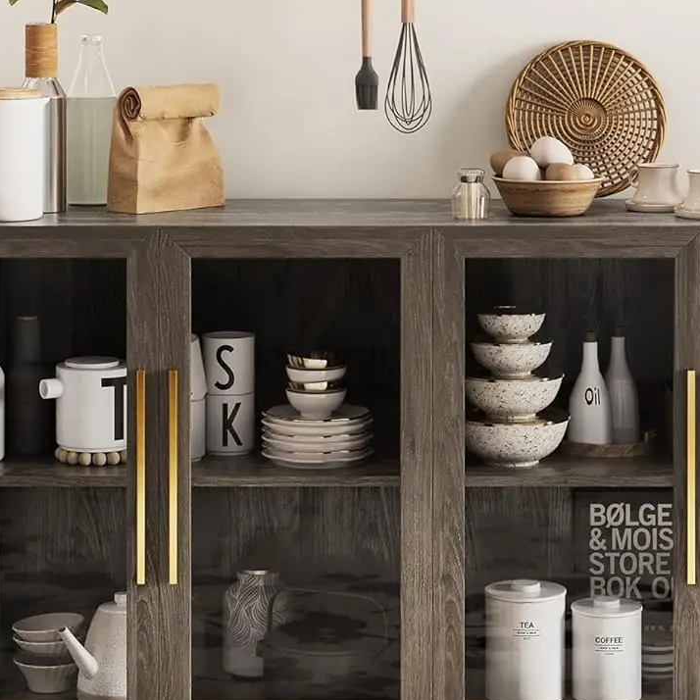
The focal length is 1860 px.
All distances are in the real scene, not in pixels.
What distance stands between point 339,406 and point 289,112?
24.4 inches

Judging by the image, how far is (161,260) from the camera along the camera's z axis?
3016 mm

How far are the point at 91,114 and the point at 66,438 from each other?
0.56 meters

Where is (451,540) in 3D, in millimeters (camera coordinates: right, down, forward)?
(166, 311, 3060)

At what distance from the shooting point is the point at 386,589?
10.2 ft

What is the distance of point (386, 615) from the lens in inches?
122

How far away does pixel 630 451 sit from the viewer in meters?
3.10

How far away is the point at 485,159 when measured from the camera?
3433 mm

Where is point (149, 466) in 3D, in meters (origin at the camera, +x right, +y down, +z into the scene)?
(-0.33, 0.19, 3.07)

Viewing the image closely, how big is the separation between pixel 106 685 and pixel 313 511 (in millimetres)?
447

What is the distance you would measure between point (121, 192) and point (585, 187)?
77 cm

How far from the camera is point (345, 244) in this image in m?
3.01

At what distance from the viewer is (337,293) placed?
3.09 m

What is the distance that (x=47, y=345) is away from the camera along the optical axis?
3.10 metres

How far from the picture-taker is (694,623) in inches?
120

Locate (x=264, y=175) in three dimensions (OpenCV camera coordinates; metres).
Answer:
(-0.16, -0.32, 3.44)

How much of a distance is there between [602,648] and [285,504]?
57cm

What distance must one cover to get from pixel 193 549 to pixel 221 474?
13 centimetres
